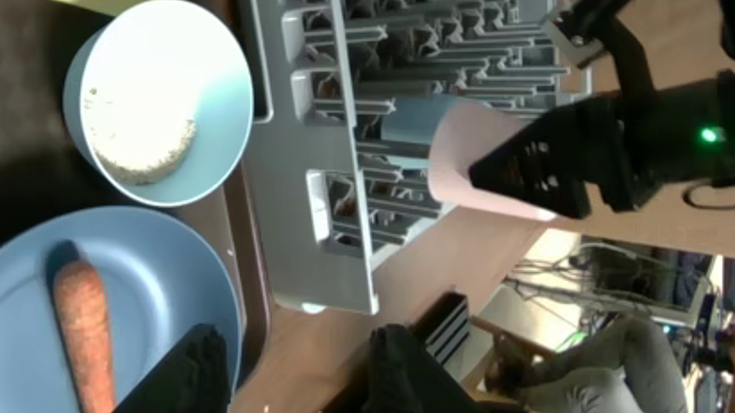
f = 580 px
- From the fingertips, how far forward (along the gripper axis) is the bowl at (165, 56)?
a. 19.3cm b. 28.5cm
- b
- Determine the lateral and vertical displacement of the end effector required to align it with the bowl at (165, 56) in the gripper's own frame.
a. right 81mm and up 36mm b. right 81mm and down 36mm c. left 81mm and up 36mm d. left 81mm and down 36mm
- d
